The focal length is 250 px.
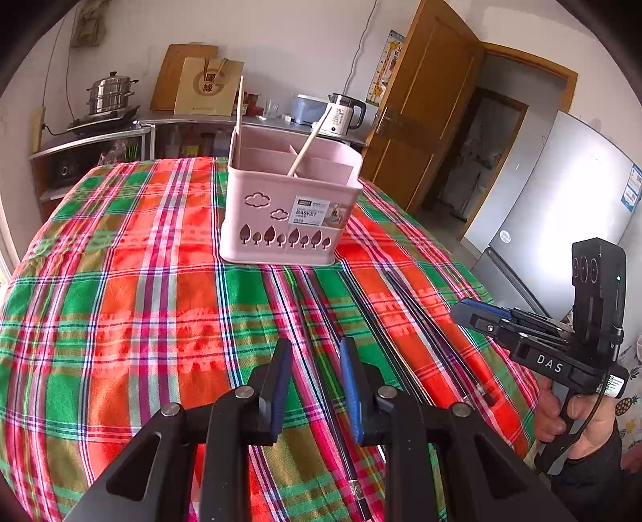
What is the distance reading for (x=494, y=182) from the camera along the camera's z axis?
2.091 meters

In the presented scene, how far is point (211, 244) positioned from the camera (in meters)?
0.279

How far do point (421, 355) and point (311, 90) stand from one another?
1659mm

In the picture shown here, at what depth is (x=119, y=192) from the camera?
12.12 inches

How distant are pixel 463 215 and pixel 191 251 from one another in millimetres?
4214

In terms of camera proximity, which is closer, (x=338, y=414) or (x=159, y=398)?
(x=159, y=398)

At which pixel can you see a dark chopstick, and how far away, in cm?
(334, 427), 17.0 cm

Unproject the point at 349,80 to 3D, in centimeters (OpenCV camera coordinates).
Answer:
(21.2, -136.8, 126.0)

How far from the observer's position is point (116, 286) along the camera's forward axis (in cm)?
18.9

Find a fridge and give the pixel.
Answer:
(562,209)

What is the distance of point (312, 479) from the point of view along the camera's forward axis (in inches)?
5.25

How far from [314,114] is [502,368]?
4.803ft

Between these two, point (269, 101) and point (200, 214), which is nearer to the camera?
point (200, 214)

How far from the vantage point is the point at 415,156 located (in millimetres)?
1461

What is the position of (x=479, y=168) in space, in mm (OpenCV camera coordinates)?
(2565, -1785, 2999)

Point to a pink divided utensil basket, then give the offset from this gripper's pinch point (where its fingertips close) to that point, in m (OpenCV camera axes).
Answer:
(287, 205), offset (-0.031, -0.112, 0.113)

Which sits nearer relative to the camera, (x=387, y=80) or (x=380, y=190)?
(x=380, y=190)

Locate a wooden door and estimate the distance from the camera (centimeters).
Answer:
(425,121), 125.6 centimeters

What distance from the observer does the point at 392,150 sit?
133.5 centimetres

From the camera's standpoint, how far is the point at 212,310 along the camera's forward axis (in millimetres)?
216

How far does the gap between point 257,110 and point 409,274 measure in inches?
53.83
